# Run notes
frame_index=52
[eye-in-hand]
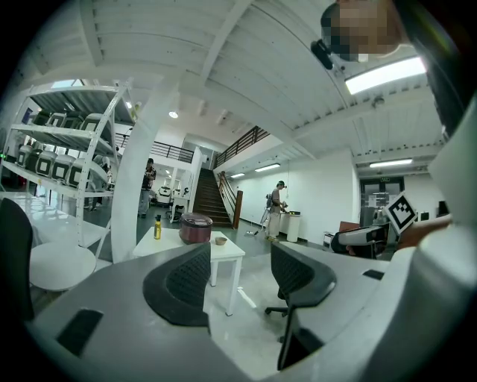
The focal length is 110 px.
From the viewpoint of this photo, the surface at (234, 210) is 12 feet away.
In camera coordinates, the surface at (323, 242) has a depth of 7 feet.
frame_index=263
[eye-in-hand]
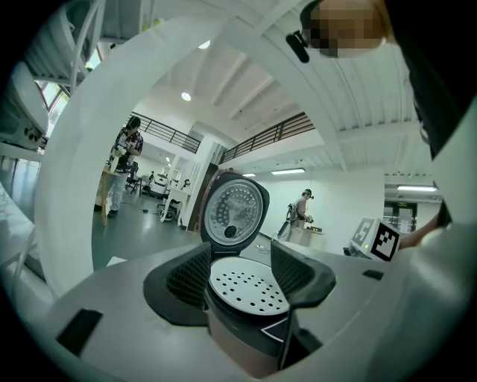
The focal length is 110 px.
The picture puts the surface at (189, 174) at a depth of 12 feet.
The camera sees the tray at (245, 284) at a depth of 1 foot.
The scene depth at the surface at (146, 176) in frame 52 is 8 feet.
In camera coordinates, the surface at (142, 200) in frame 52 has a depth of 9 feet.
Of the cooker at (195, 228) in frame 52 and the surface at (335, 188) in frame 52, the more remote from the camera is the surface at (335, 188) in frame 52.
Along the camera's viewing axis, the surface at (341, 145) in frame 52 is 7 feet out.
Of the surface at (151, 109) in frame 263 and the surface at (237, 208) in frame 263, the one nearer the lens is the surface at (237, 208) in frame 263.
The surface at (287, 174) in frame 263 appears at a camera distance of 13 feet.
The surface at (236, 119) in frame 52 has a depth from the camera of 22 feet.
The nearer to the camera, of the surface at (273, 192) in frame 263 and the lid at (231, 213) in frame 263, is the lid at (231, 213) in frame 263.
